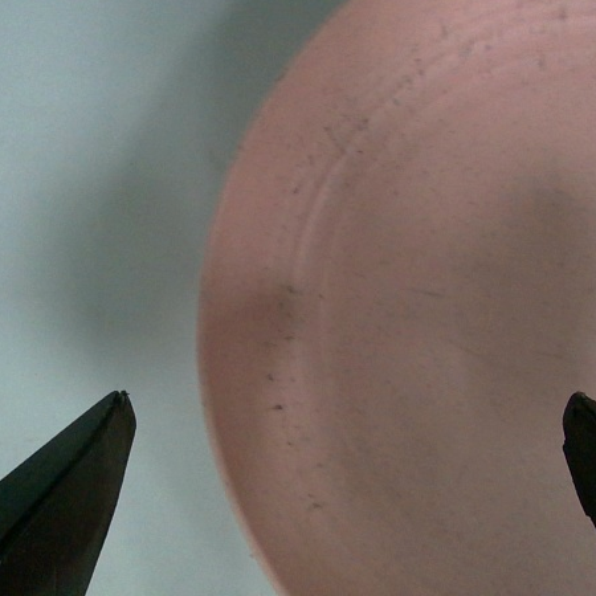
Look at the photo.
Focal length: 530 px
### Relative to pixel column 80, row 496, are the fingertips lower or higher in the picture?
higher

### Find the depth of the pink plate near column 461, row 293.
159 millimetres

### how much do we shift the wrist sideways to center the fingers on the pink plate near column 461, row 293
right 43 millimetres

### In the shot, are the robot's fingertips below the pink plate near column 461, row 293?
yes

